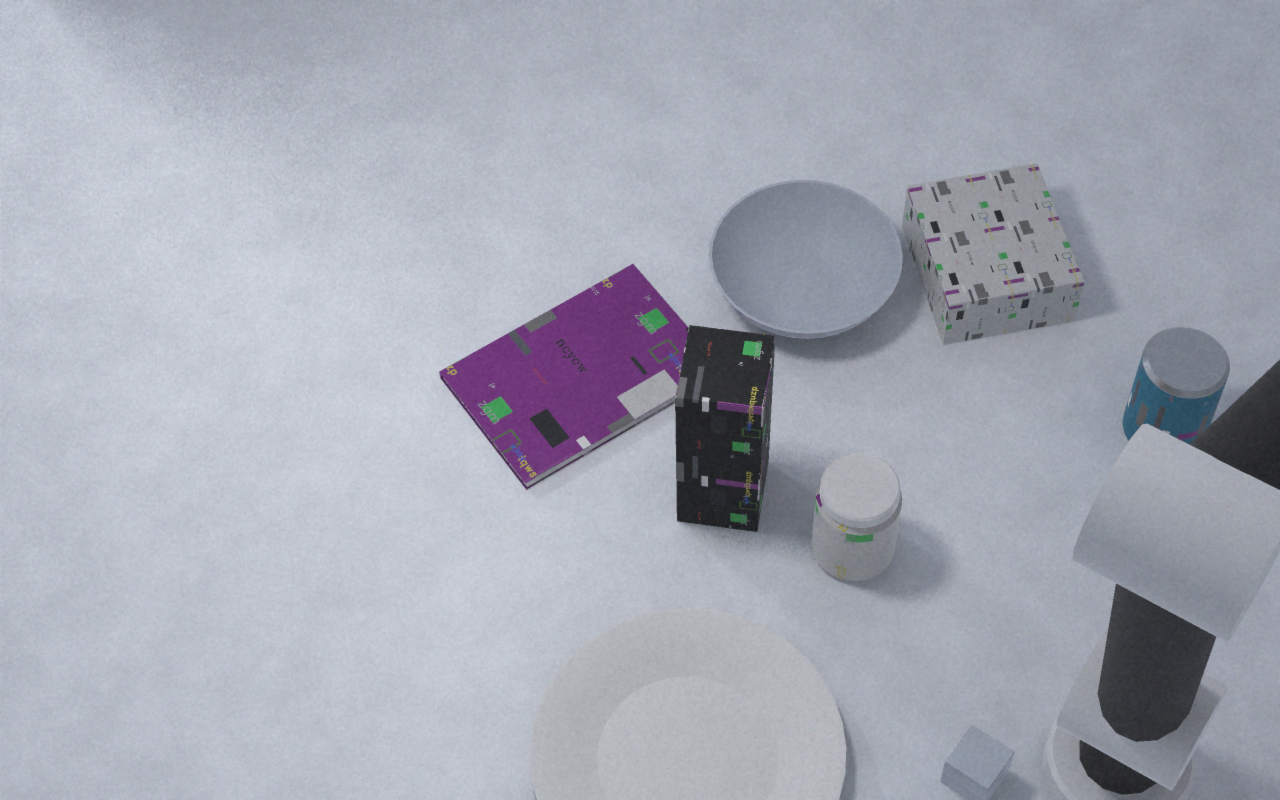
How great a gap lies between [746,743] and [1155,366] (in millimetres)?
475

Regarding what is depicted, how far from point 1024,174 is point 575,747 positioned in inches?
27.40

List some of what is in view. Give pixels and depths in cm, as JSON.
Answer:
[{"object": "block", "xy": [977, 765], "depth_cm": 166.8}]

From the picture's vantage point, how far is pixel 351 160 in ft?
6.835

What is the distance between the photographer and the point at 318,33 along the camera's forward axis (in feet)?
7.152

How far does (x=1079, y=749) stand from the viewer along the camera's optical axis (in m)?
1.679

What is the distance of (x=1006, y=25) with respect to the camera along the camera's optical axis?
2165 mm

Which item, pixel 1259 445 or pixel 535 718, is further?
pixel 535 718

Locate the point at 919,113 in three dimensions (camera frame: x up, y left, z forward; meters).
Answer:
(0.287, -0.280, 2.101)

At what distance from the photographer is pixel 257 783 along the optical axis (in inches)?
67.57

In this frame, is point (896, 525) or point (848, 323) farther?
point (848, 323)

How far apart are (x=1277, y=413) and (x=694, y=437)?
589 millimetres

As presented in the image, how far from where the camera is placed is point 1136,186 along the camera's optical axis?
2.043m

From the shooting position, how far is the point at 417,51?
7.096ft

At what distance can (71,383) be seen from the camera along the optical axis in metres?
1.941

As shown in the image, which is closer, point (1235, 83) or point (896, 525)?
point (896, 525)

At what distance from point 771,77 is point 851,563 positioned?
588 mm

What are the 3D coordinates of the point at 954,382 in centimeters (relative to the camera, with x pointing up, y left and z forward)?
(1.6, -28.8, 192.0)
